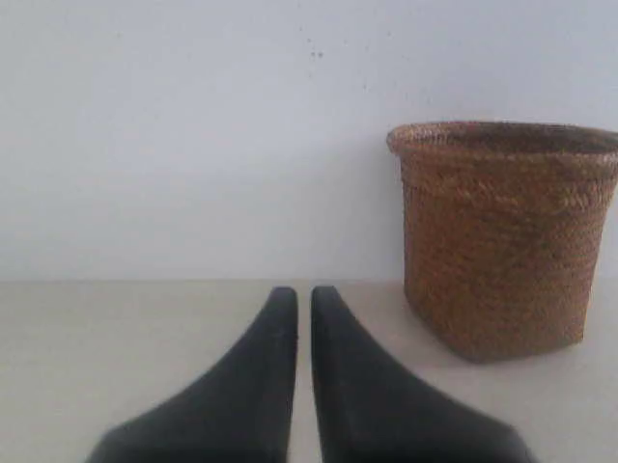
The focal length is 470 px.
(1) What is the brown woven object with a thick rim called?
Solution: Basket
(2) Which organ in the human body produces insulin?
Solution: The pancreas
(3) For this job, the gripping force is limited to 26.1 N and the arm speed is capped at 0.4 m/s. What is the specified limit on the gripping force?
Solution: 26.1 N
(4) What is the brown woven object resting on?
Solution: A pale, flat surface
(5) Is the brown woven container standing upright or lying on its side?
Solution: It is standing upright.
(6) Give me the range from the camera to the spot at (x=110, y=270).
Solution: 70 cm.
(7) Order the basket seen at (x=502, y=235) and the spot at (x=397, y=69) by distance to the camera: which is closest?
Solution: The basket seen at (x=502, y=235).
